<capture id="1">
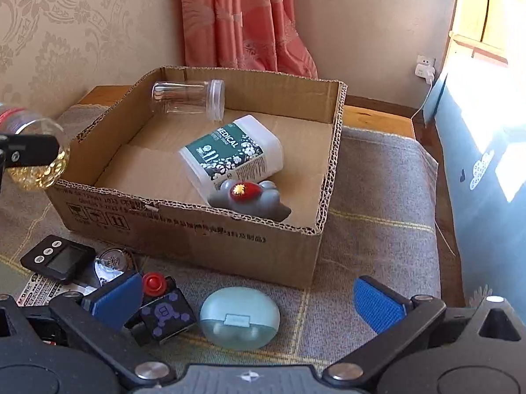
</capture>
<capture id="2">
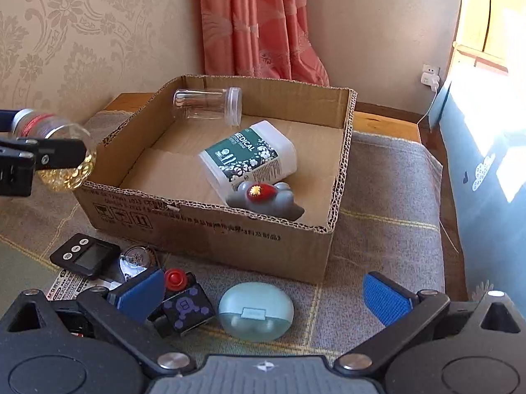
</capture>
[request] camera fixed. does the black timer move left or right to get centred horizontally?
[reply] Right.
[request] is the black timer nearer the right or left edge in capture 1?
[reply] Left.
